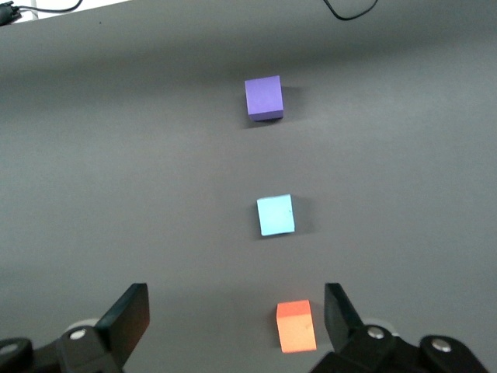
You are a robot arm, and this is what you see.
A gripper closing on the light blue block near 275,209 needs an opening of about 0.06 m.
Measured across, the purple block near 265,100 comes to 0.06 m.
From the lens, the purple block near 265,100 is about 0.52 m away.
